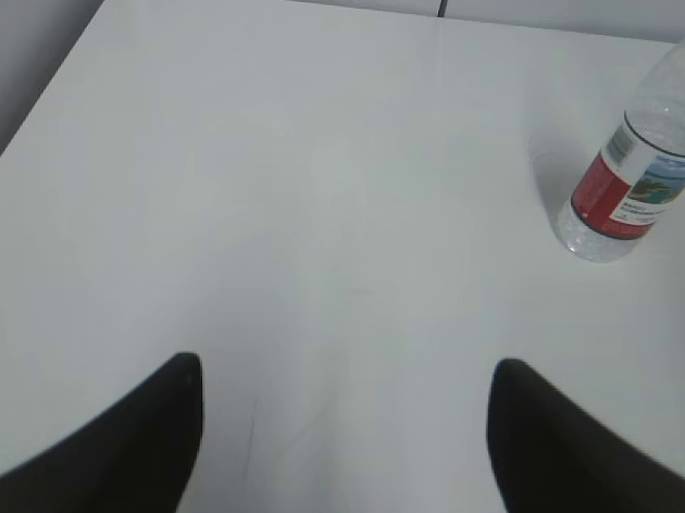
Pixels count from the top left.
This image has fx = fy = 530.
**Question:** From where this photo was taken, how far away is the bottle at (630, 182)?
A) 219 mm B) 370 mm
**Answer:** B)

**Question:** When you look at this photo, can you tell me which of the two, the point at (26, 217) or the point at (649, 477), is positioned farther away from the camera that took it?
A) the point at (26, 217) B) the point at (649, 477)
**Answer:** A)

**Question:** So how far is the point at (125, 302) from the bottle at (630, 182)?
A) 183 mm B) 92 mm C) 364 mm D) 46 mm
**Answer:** C)

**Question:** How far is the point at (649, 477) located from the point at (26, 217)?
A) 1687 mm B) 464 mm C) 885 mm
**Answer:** B)

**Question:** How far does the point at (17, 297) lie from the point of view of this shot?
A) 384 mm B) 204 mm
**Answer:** A)

